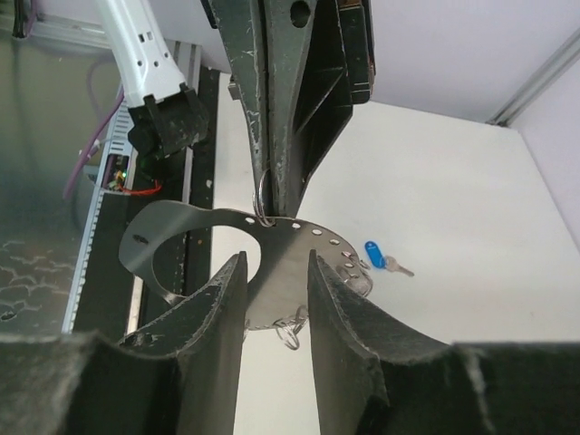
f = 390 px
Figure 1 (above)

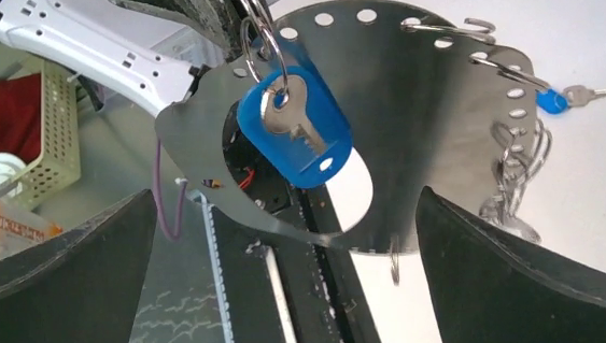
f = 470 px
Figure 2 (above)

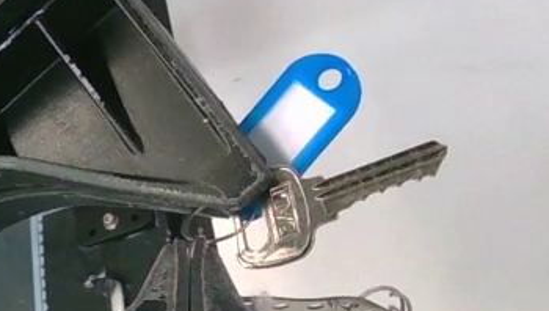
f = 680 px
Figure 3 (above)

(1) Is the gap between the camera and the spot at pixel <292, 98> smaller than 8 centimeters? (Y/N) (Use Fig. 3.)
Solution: N
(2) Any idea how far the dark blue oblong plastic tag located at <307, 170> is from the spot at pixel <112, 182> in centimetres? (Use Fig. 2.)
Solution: Looks like 65.6 centimeters.
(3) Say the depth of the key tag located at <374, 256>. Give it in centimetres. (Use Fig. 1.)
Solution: Roughly 60.7 centimeters.
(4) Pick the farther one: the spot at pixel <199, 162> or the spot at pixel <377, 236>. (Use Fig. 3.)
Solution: The spot at pixel <377, 236>, by depth.
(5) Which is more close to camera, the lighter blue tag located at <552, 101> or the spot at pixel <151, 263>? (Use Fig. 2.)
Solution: The lighter blue tag located at <552, 101> is the nearer one.
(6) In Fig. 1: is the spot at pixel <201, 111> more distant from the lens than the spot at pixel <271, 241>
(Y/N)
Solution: Y
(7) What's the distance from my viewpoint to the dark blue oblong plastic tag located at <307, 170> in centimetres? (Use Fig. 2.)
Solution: Roughly 11.5 centimeters.
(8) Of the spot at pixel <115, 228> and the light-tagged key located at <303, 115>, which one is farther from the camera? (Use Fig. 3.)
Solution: The spot at pixel <115, 228>, it's more distant.
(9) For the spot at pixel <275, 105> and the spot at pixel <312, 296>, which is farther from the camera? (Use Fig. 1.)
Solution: Farther: the spot at pixel <275, 105>
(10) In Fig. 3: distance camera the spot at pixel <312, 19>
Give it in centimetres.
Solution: 62.0 centimeters, roughly.
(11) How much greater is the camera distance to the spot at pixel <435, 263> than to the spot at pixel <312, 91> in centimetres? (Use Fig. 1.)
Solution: About 46.8 centimeters further away.
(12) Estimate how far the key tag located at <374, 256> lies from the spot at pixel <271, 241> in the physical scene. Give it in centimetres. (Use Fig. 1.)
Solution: Straight line: 46.8 centimeters.
